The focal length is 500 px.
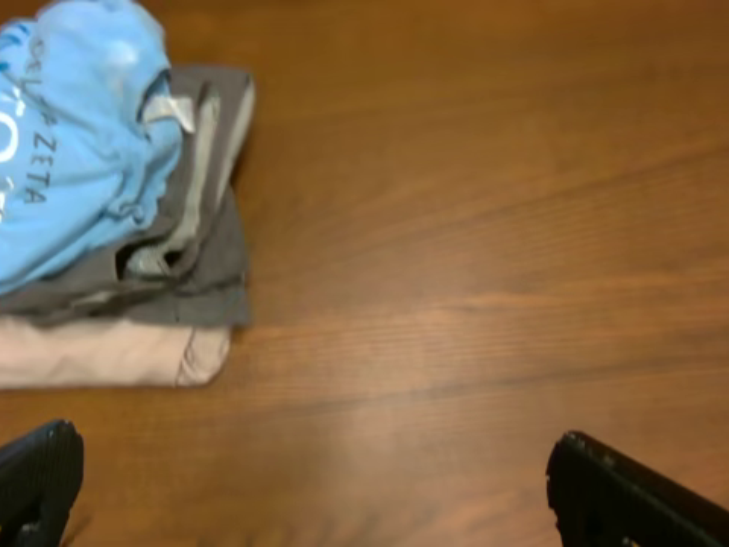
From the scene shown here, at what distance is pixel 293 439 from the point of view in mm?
396

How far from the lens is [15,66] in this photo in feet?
1.118

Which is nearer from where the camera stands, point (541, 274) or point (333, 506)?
point (333, 506)

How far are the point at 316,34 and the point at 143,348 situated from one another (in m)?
0.384

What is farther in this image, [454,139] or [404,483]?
[454,139]

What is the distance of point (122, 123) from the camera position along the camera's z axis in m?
0.353

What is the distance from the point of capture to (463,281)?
17.77 inches

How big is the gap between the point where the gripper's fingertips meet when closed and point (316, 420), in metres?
0.321

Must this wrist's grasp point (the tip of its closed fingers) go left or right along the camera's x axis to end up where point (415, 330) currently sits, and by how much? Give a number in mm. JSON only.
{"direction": "right", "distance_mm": 53}

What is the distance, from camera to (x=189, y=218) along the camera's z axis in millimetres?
383

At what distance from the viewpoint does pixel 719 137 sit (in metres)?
0.520

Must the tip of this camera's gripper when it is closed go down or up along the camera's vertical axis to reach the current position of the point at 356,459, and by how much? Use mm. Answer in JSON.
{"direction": "down", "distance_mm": 115}

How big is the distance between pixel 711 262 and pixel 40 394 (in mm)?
604

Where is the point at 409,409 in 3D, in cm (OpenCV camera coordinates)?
(3.6, 11.2, 41.1)

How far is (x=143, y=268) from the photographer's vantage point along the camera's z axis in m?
0.350

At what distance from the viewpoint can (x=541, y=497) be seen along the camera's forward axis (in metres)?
0.395

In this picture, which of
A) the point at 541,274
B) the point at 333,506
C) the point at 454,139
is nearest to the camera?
the point at 333,506

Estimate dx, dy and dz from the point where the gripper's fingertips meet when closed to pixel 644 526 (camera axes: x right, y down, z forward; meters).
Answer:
(0.049, 0.002, -0.021)

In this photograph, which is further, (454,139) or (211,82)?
(454,139)

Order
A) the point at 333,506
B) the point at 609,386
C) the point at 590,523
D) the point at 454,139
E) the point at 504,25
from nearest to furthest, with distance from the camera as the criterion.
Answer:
the point at 590,523
the point at 333,506
the point at 609,386
the point at 454,139
the point at 504,25

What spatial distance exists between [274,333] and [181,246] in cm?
10.9

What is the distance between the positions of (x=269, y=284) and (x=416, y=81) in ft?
0.879

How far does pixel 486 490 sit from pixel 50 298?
354 mm

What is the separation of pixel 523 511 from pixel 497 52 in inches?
17.64

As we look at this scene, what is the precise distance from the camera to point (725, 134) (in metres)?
0.522

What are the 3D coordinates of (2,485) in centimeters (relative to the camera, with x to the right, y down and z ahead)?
(-5.3, 3.1, 6.7)

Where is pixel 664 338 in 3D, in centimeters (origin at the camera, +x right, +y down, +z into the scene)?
(25.6, 5.5, 44.6)
